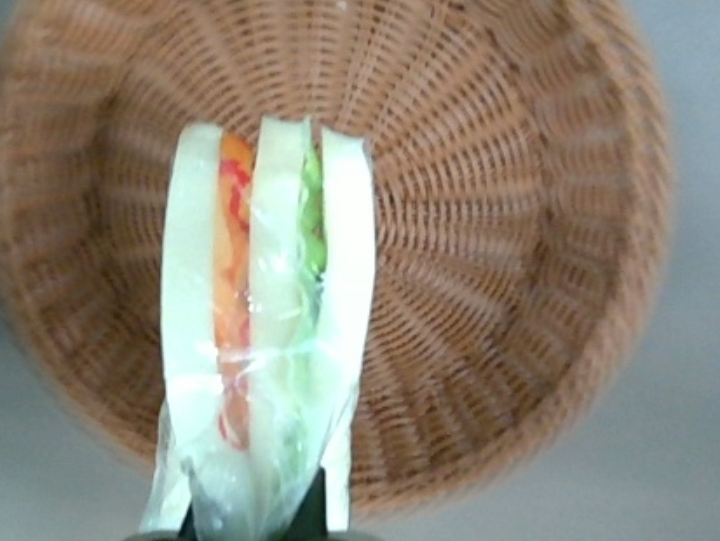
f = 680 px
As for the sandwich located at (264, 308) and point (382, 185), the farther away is point (382, 185).
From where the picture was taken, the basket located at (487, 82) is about 298 millimeters away.
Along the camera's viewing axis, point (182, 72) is 295 millimeters out.
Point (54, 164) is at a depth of 295 millimeters.
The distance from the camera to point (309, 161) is 138 millimeters.
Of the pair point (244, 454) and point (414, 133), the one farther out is point (414, 133).
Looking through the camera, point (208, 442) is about 125 millimeters away.
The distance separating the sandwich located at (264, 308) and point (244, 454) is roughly 28 millimeters.
